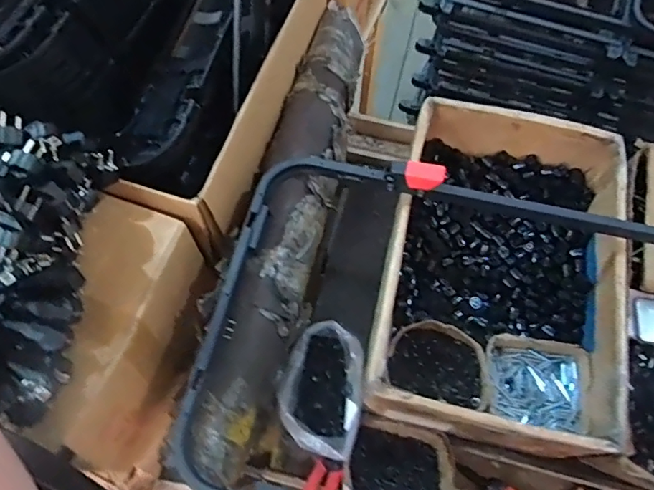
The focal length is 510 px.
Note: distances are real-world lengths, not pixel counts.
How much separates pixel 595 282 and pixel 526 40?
88.3cm

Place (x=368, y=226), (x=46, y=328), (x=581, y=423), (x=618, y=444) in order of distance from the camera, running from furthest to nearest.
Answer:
(x=368, y=226), (x=581, y=423), (x=618, y=444), (x=46, y=328)

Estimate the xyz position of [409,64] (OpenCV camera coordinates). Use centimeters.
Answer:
(32.1, -70.5, 200.8)

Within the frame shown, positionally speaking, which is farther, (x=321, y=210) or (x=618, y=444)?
(x=321, y=210)

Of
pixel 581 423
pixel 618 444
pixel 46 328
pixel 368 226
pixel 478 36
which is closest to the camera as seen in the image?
pixel 46 328

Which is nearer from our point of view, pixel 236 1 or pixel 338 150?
pixel 236 1

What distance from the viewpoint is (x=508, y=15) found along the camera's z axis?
143.0 cm

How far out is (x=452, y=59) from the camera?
1.57m

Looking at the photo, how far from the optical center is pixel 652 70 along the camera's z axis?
4.424 ft

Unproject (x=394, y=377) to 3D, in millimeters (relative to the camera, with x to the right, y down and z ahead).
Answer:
(107, 210, 812)

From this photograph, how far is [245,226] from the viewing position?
74.8 cm

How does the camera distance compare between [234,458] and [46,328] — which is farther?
[234,458]

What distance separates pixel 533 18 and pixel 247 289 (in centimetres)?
118.2

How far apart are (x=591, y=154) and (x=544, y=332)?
32.5 centimetres

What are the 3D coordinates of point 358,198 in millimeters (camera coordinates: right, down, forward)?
(60, -91, 994)

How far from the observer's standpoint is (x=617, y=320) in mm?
746

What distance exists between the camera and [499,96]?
5.371 feet

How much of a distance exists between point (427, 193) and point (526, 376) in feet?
1.15

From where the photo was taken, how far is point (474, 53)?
1.53 metres

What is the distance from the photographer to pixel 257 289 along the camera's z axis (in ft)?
2.41

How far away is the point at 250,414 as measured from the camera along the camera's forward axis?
2.306ft

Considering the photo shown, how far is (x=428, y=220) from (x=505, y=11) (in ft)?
2.74

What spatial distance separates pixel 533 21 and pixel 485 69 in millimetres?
191
